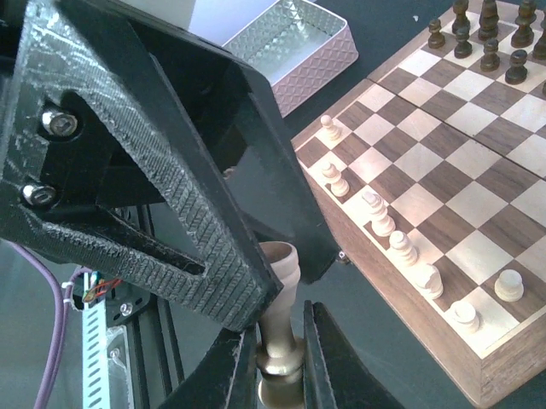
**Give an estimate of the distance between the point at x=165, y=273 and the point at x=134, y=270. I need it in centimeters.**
0.9 cm

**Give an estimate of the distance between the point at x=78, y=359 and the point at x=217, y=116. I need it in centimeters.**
41.9 cm

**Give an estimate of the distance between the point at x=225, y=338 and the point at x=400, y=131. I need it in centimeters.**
29.7 cm

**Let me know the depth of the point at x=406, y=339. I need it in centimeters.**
25.3 cm

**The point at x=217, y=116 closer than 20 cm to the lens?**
Yes

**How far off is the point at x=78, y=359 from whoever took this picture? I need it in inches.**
16.0 in

